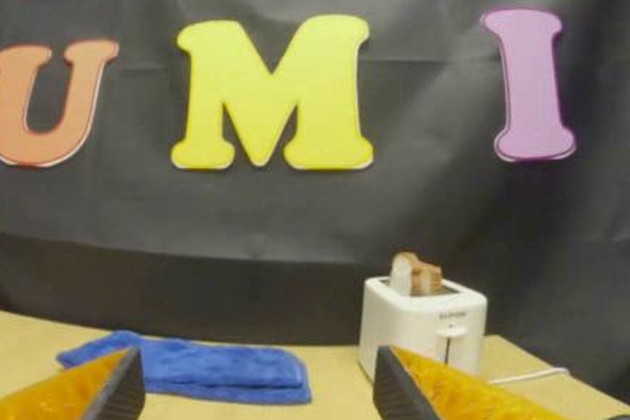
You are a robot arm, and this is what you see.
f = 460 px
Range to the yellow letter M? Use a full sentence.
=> The yellow letter M is at a depth of 795 millimetres.
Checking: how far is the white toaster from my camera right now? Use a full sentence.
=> From the viewpoint of this photo, the white toaster is 480 millimetres away.
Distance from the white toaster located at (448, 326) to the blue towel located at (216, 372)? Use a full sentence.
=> A straight line from the blue towel located at (216, 372) to the white toaster located at (448, 326) would be 321 millimetres long.
